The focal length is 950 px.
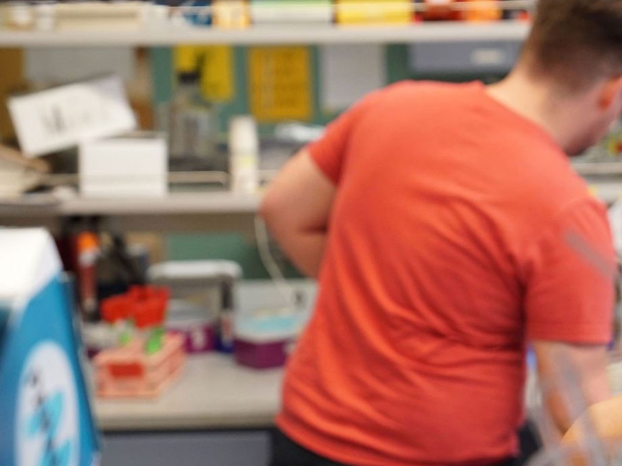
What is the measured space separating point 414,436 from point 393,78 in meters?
2.32

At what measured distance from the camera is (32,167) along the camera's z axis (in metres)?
2.54

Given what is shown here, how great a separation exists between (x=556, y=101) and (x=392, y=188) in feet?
1.02

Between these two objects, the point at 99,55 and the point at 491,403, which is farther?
the point at 99,55

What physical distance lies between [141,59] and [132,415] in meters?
1.10

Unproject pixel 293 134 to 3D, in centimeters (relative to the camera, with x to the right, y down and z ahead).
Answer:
(-5, -27, 262)

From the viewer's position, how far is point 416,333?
1.55m

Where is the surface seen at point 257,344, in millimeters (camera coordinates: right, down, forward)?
(-130, 275, 2362)

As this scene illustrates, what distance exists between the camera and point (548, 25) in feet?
5.23

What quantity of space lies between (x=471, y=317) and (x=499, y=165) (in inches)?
9.9

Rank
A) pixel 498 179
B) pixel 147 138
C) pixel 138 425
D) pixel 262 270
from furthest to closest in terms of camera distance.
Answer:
pixel 262 270 > pixel 147 138 > pixel 138 425 > pixel 498 179

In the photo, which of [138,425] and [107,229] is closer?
[138,425]

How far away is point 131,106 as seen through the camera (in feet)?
9.17

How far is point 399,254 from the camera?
1.56 metres

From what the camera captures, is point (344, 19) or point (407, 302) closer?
point (407, 302)

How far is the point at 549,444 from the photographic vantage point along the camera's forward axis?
0.42 m

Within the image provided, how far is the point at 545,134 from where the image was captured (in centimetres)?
152

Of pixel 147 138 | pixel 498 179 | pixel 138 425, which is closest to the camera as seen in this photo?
pixel 498 179

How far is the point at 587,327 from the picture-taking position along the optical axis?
128 centimetres

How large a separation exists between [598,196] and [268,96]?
1329 mm

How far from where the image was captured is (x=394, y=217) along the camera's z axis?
5.16ft

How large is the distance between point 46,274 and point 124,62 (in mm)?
2437

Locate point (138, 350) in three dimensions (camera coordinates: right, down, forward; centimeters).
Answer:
(-38, 27, 219)
